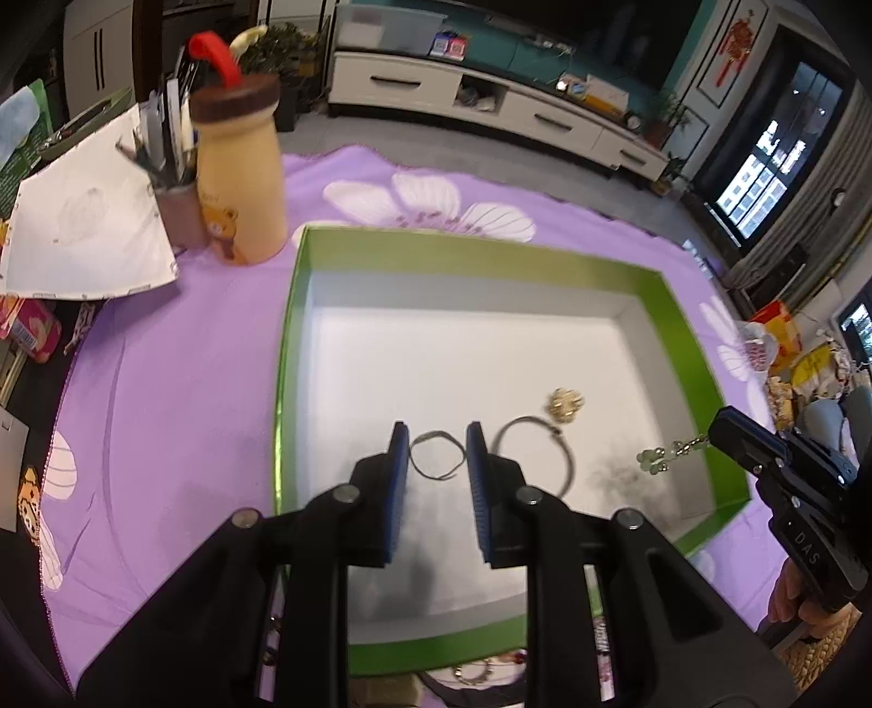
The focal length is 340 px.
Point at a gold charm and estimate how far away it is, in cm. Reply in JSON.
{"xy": [567, 406], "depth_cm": 21.3}
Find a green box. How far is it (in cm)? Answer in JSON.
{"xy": [286, 382], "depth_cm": 12.4}
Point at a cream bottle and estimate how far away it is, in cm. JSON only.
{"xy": [243, 180], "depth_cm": 17.5}
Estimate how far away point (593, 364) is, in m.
0.256
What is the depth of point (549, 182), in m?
1.436
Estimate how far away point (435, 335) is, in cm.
23.3
